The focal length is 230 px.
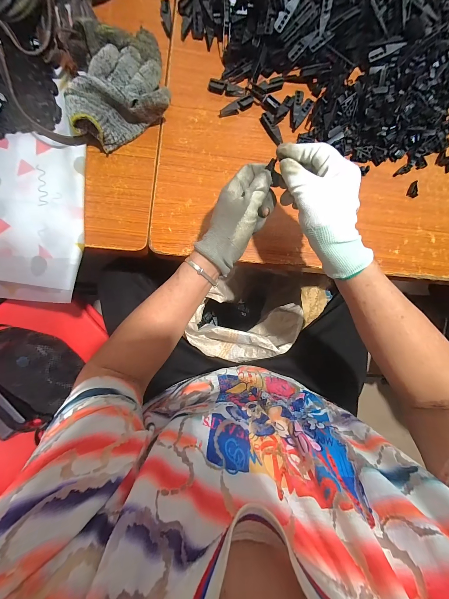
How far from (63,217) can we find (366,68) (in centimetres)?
59.2

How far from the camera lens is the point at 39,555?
0.12m

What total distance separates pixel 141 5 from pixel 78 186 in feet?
1.18

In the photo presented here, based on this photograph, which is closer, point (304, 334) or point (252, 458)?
point (252, 458)

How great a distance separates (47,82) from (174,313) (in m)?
0.43

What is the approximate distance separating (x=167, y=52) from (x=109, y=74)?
0.412 feet

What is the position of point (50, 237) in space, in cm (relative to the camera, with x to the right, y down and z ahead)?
(-25.7, -9.1, 34.2)

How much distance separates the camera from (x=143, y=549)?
13.7cm

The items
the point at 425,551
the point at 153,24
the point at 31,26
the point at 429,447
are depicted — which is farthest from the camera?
the point at 153,24

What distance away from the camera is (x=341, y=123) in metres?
0.41

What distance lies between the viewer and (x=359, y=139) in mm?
412

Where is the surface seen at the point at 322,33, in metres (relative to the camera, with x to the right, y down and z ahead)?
(0.169, -0.458, 0.399)

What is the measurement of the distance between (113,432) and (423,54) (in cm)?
73.6

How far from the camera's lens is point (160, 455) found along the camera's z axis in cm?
20.0

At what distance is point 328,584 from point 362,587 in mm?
19

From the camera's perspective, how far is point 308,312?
0.50 metres

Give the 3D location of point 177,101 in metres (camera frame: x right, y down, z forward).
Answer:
(-0.080, -0.338, 0.395)

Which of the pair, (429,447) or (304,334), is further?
(304,334)

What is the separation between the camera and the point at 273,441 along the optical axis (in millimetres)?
235

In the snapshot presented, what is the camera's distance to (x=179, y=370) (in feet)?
1.47

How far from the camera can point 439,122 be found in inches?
16.37

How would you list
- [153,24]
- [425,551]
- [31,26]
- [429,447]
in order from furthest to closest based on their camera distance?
[153,24]
[31,26]
[429,447]
[425,551]

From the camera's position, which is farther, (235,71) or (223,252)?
(235,71)
